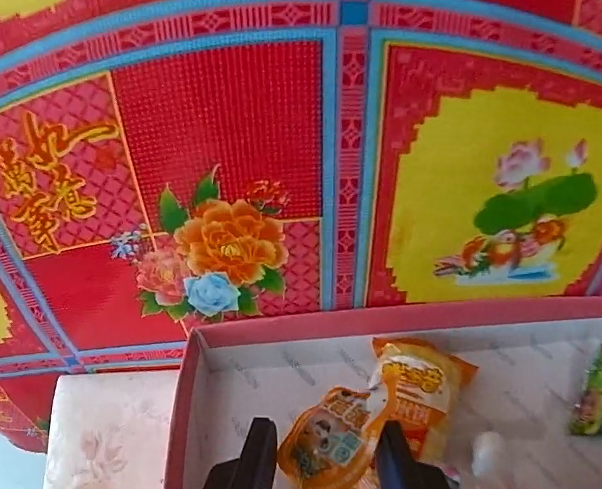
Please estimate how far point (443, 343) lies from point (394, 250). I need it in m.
Just about 0.061 m.
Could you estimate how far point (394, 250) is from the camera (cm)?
About 15.8 cm.
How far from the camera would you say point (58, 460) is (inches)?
5.9 in, roughly.
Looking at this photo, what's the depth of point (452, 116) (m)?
It's 0.123 m away.
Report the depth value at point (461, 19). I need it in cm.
Roughly 10.2 cm.
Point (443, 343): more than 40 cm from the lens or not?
no
